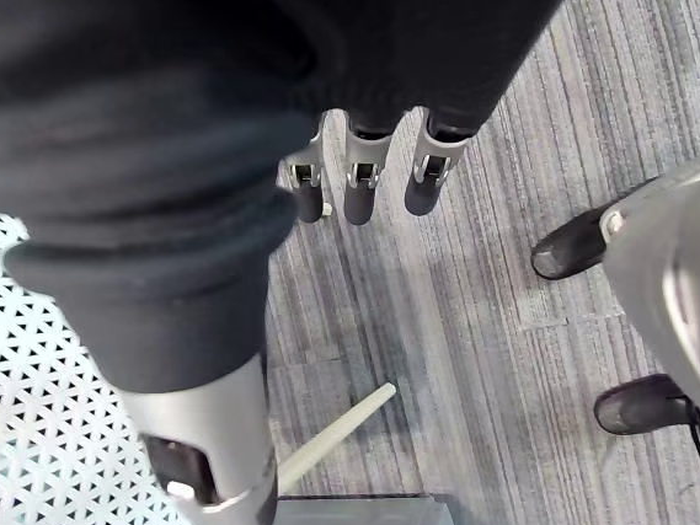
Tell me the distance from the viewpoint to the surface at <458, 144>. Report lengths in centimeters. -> 12.8 cm.
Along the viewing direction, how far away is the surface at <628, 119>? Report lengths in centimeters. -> 48.0 cm.
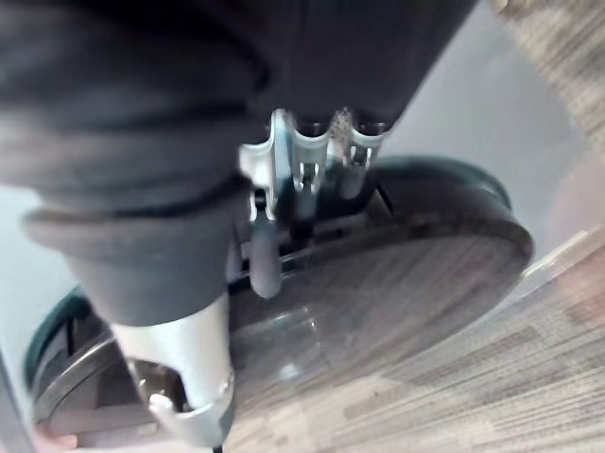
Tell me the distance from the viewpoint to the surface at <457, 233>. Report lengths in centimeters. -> 16.0 cm.
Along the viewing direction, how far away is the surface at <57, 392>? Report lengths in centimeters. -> 16.5 cm.
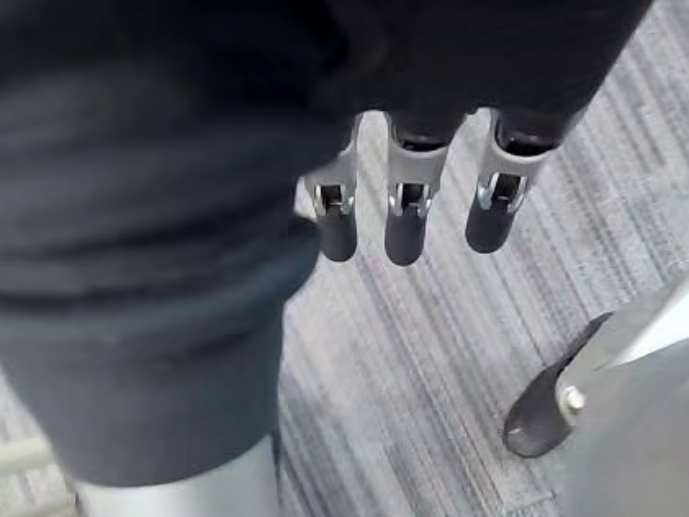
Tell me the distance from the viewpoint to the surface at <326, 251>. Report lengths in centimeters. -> 16.9 cm.
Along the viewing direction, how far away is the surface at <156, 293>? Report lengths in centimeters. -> 5.7 cm.
